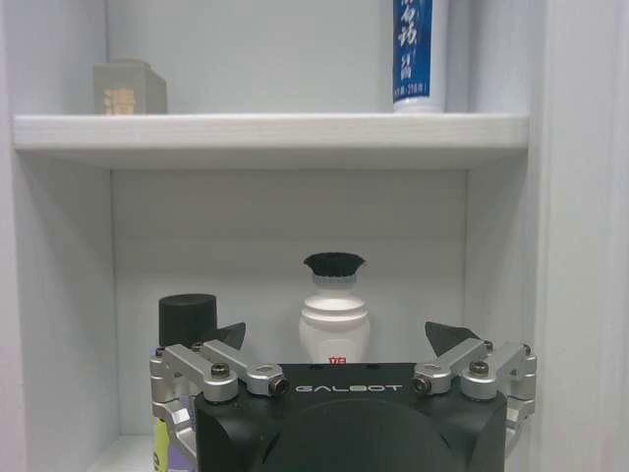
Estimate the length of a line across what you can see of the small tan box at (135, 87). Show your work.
True size ≈ 4.1 cm
Endpoints: (93, 87), (165, 87)
Size in the image = 165 − 93 = 72 px
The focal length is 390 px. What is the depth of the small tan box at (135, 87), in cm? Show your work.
Depth = focal length × true size ÷ size in the image = 390 × 4.1 ÷ 72 = 22.2 cm
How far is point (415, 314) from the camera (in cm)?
29.3
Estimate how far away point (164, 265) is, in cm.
29.4
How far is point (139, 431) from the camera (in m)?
0.299
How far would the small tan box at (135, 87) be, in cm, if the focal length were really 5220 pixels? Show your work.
Depth = focal length × true size ÷ size in the image = 5220 × 4.1 ÷ 72 = 297.2 cm
